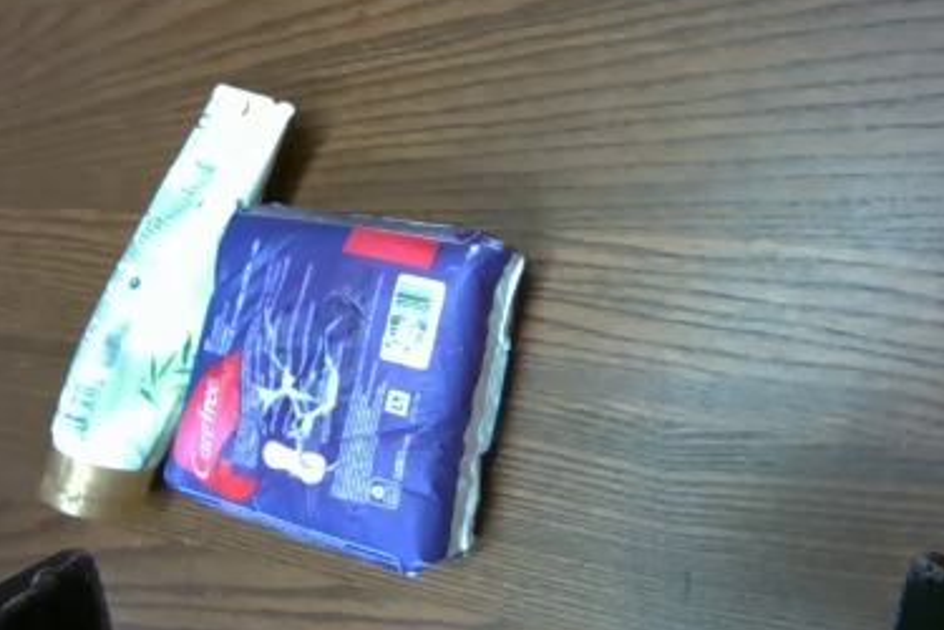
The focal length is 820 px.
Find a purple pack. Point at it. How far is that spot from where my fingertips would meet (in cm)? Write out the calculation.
Where the fingertips would meet: pixel (494, 596), depth ≈ 9.5 cm
Purple pack: pixel (338, 417), depth ≈ 30.7 cm
Ahead = object depth − fingertip depth = 30.7 − 9.5 = 21.2 cm
Right of the fingertips ≈ -5.9 cm
Down from the fingertips ≈ 1.0 cm
Distance = √(ahead² + right² + down²) = √(21.2² + (-5.9)² + 1.0²) = 22.0 cm
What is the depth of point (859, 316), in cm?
30.0
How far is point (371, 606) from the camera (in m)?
0.363
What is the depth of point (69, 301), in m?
0.447
